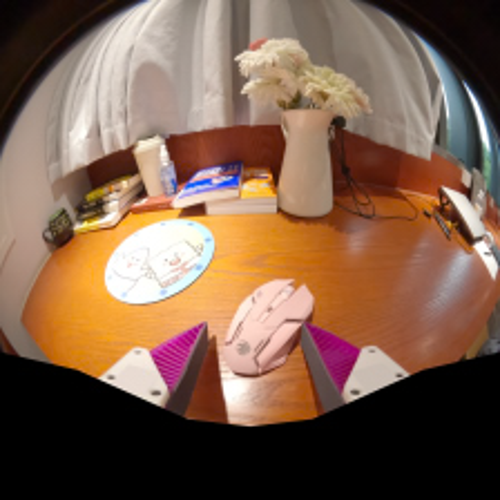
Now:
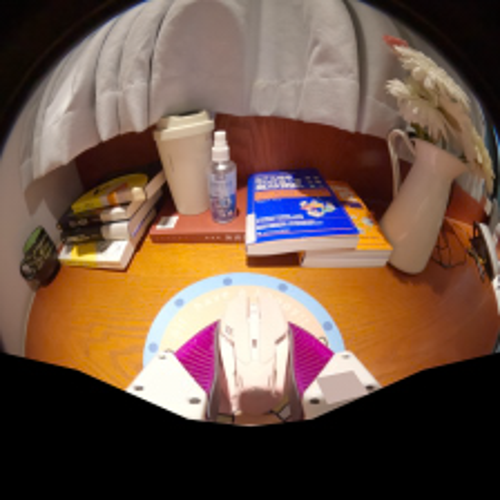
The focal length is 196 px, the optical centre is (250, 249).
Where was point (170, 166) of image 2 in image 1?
[142, 168]
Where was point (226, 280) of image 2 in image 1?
[162, 223]
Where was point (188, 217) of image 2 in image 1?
[153, 197]
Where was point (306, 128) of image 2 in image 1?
[229, 133]
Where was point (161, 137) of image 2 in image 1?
[136, 152]
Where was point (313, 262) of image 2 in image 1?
[215, 210]
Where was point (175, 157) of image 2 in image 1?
[143, 162]
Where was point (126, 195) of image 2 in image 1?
[118, 185]
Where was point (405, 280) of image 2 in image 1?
[296, 221]
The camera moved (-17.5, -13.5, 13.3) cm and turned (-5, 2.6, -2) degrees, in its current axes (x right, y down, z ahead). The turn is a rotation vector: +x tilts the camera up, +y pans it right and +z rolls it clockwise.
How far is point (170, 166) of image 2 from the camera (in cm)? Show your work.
In image 1: (142, 168)
Lens distortion: too large to triangulate
Depth ≈ 24.7 cm
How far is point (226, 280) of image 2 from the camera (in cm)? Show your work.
In image 1: (162, 223)
Lens distortion: too large to triangulate
Depth ≈ 24.6 cm
